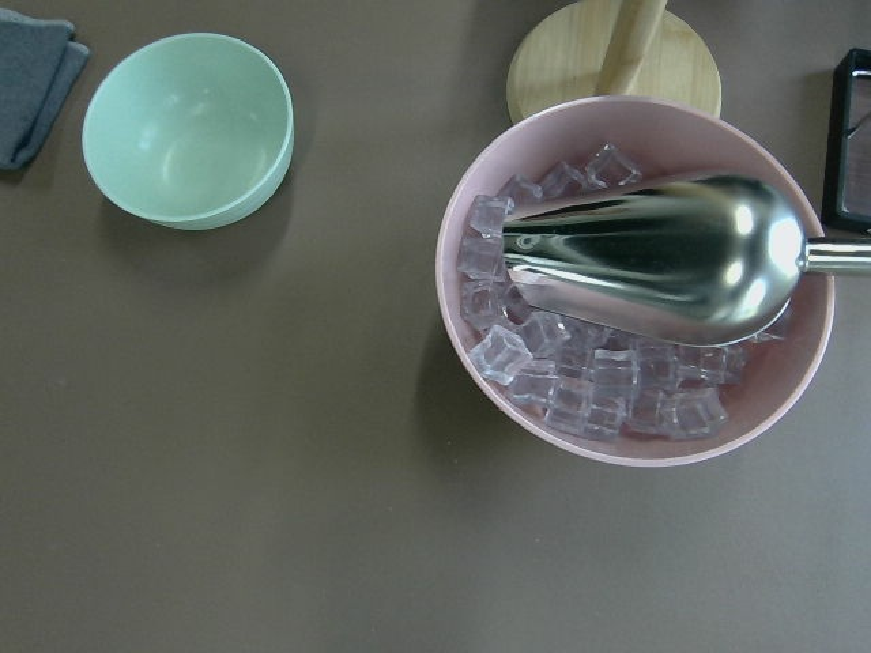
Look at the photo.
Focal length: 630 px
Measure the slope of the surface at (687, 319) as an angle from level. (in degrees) 56
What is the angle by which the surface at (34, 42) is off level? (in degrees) 1
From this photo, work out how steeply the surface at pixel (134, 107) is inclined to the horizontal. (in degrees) 65
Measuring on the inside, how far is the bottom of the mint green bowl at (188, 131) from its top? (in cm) 5.0
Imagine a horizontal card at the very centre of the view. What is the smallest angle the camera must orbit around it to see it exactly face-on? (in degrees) 15
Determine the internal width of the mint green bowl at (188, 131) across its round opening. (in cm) 12.6
